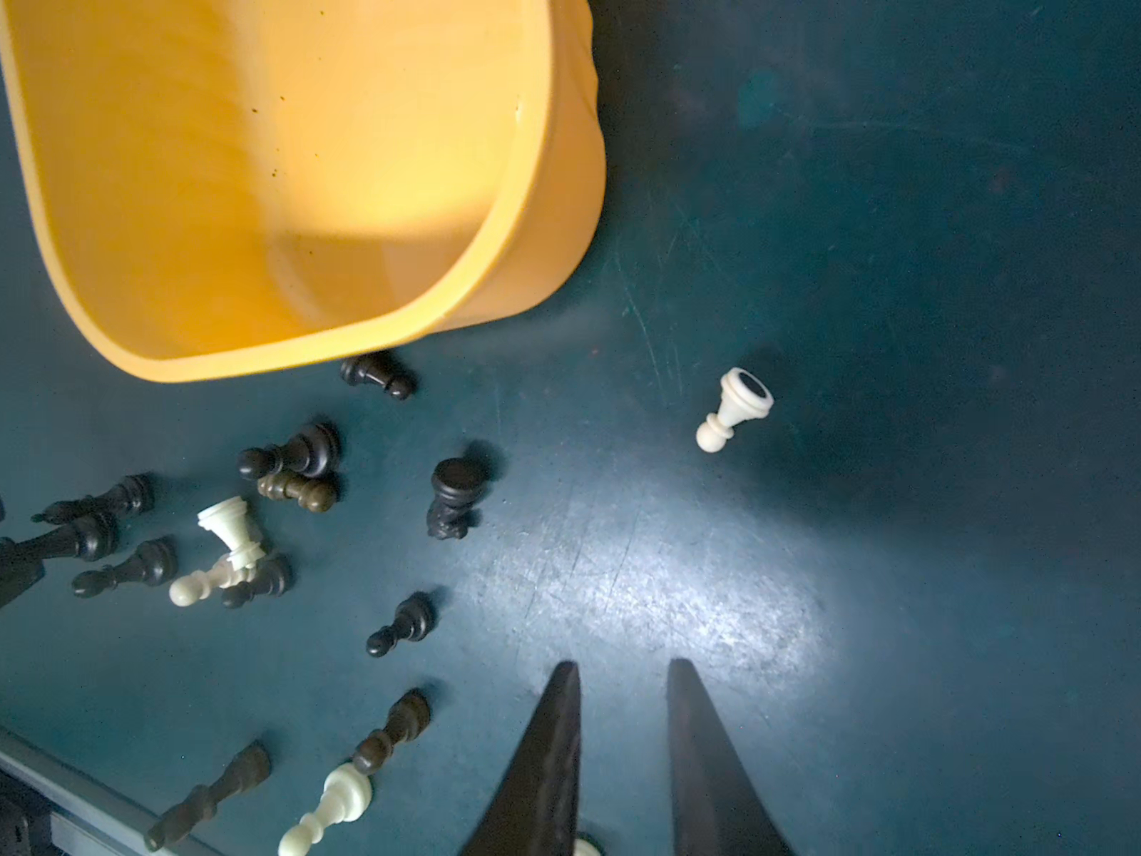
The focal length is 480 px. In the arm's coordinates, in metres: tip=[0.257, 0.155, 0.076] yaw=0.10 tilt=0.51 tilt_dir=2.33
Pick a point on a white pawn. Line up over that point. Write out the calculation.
White pawn: pixel (744, 402)
Where the gripper would land: (675, 569)
Gap right in the picture ≈ 0.021 m
Gap up in the picture ≈ 0.052 m
Picture right, in the arm's axes = (cos(yaw), sin(yaw)) = (cos(0.10), sin(0.10)) = (0.995, 0.100)
Picture up, in the arm's axes = (-sin(yaw), cos(yaw)) = (-0.100, 0.995)
Move = gap right × picture right + gap up × picture up = 0.021 × (0.995, 0.100) + 0.052 × (-0.100, 0.995) = (0.016, 0.054) m
Goal = tip + move = (0.257, 0.155) + (0.016, 0.054) = (0.273, 0.209) m
Length of the move = √(0.016² + 0.054²) = 0.056 m
Lined up to begin with (within 0.02 m)? 0.056 ≥ 0.02, so no
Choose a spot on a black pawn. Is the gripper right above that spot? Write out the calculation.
Black pawn: pixel (416, 619)
Where the gripper would land: (675, 569)
Gap right in the picture ≈ -0.102 m
Gap up in the picture ≈ -0.030 m
Picture right, in the arm's axes = (cos(yaw), sin(yaw)) = (cos(0.10), sin(0.10)) = (0.995, 0.100)
Picture up, in the arm's axes = (-sin(yaw), cos(yaw)) = (-0.100, 0.995)
Move = gap right × picture right + gap up × picture up = -0.102 × (0.995, 0.100) + (-0.030) × (-0.100, 0.995) = (-0.098, -0.040) m
Goal = tip + move = (0.257, 0.155) + (-0.098, -0.040) = (0.159, 0.115) m
Length of the move = √((-0.098)² + (-0.040)²) = 0.106 m
Lined up (within 0.02 m)? 0.106 ≥ 0.02, so no
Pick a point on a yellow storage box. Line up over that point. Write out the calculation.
Yellow storage box: pixel (316, 180)
Where the gripper would land: (675, 569)
Gap right in the picture ≈ -0.140 m
Gap up in the picture ≈ 0.130 m
Picture right, in the arm's axes = (cos(yaw), sin(yaw)) = (cos(0.10), sin(0.10)) = (0.995, 0.100)
Picture up, in the arm's axes = (-sin(yaw), cos(yaw)) = (-0.100, 0.995)
Move = gap right × picture right + gap up × picture up = -0.140 × (0.995, 0.100) + 0.130 × (-0.100, 0.995) = (-0.152, 0.115) m
Goal = tip + move = (0.257, 0.155) + (-0.152, 0.115) = (0.105, 0.270) m
Length of the move = √((-0.152)² + 0.115²) = 0.191 m
Lined up to begin with (within 0.02 m)? 0.191 ≥ 0.02, so no
